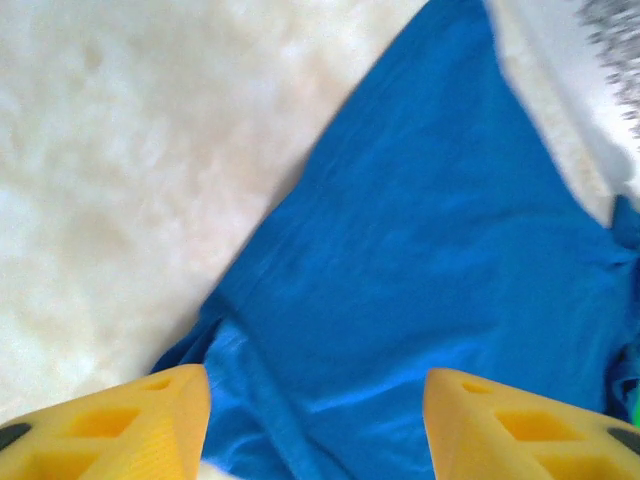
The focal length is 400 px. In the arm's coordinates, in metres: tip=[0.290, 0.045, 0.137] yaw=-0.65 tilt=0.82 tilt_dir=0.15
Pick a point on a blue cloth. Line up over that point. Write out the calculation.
Blue cloth: at (430, 244)
Where the gripper would land: (163, 331)
Error right in the picture ≈ 0.199 m
Error up in the picture ≈ 0.055 m
Picture right, in the arm's axes = (cos(yaw), sin(yaw)) = (cos(-0.65), sin(-0.65)) = (0.796, -0.605)
Picture up, in the arm's axes = (-sin(yaw), cos(yaw)) = (0.605, 0.796)
Move = error right × picture right + error up × picture up = 0.199 × (0.796, -0.605) + 0.055 × (0.605, 0.796) = (0.192, -0.077) m
New position = tip + move = (0.290, 0.045) + (0.192, -0.077) = (0.482, -0.032) m
Distance to move = √(0.192² + (-0.077)²) = 0.207 m
Lined up before the move (within 0.02 m)? 0.207 ≥ 0.02, so no
